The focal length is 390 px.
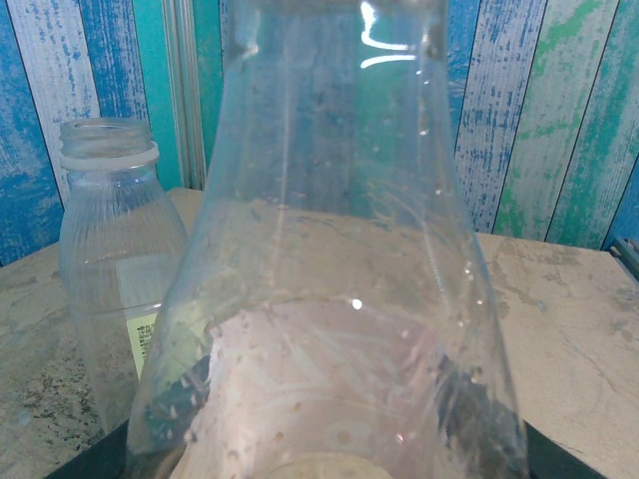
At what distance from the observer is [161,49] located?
0.648 meters

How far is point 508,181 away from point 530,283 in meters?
0.211

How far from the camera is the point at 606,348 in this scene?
0.354 m

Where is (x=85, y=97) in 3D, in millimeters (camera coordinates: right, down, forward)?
(-324, -196, 529)

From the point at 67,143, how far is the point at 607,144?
2.113 feet

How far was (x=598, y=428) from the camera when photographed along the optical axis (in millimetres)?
274

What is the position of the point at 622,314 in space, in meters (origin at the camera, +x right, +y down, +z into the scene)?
(0.315, 0.078, 0.403)

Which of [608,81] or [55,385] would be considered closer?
[55,385]

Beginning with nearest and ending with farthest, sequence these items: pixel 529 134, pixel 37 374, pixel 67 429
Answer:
pixel 67 429, pixel 37 374, pixel 529 134

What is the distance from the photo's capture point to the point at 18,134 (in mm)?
453

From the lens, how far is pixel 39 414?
26.5 centimetres

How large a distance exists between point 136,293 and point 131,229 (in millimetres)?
30

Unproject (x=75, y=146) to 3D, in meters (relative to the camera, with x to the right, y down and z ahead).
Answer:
(-0.101, -0.038, 0.158)

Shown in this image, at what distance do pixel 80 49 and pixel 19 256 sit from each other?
0.281m

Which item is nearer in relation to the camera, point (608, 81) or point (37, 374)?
point (37, 374)

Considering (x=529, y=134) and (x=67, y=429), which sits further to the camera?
(x=529, y=134)

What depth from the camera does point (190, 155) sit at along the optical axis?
2.418 feet

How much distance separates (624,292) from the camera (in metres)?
0.443

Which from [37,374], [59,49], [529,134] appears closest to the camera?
[37,374]

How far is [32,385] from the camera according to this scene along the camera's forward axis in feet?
0.941

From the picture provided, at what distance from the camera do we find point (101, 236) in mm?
169

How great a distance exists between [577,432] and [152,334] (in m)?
0.289

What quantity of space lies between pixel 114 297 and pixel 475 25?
0.571 metres
